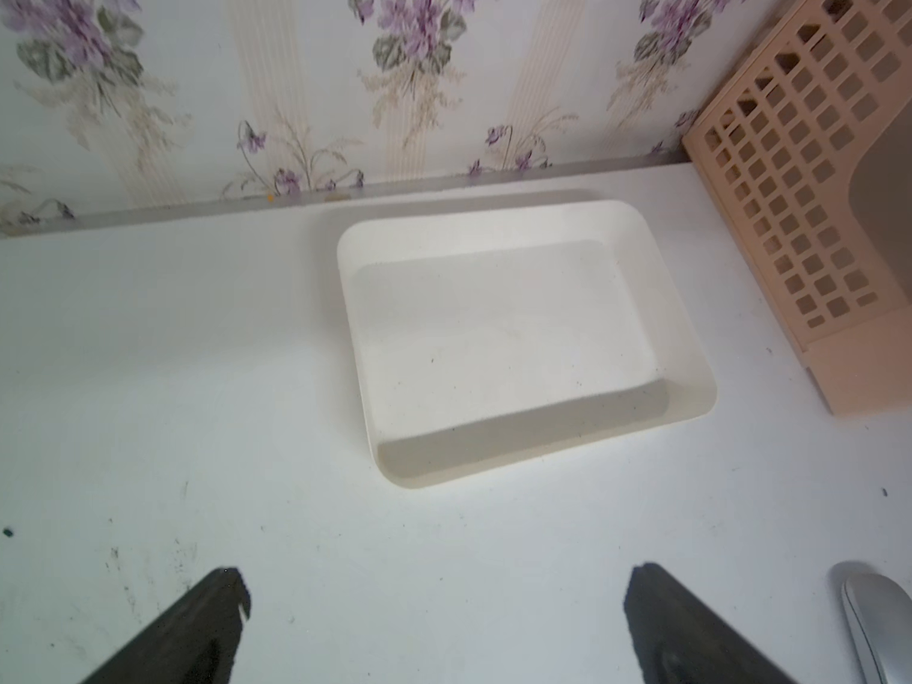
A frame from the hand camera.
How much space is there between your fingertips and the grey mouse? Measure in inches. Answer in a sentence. The grey mouse is located 17.5 inches from the end effector's fingertips.
